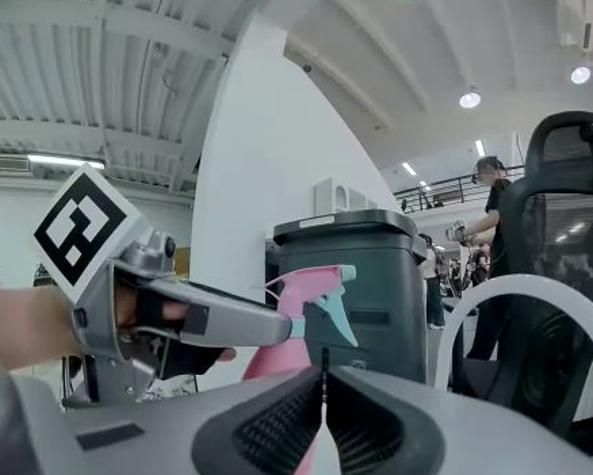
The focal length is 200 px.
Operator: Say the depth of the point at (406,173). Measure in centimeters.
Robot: 592.7 centimeters.
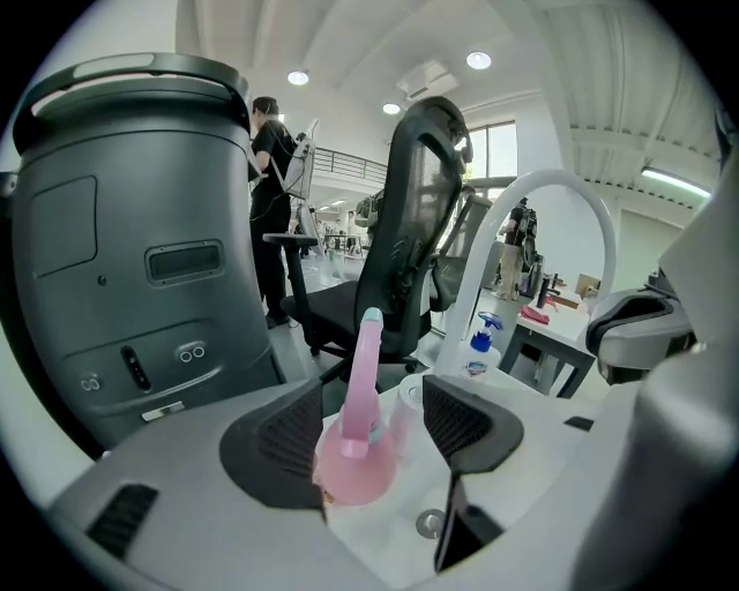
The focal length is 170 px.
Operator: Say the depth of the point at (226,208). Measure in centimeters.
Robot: 23.6 centimeters.
